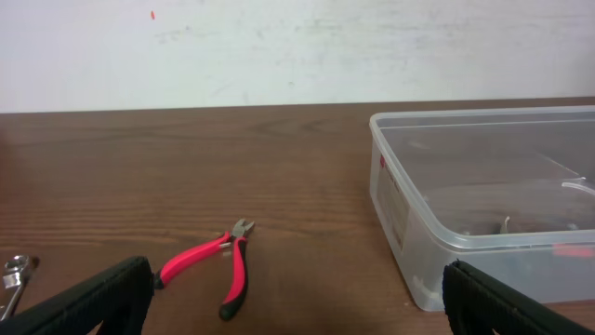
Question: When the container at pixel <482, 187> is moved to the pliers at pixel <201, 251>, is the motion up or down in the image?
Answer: down

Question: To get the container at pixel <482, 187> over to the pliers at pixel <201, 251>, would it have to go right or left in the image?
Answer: left

